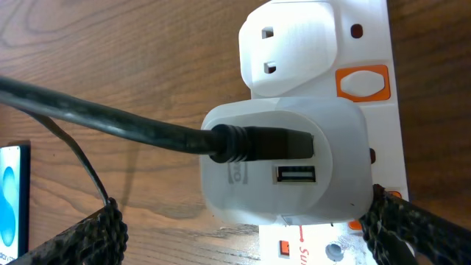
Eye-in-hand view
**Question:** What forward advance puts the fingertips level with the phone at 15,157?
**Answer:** About 18.7 centimeters.

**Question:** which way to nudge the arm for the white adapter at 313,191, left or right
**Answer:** Right.

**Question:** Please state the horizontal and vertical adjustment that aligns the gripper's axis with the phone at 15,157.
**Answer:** Left 27.9 centimeters / down 8.5 centimeters.

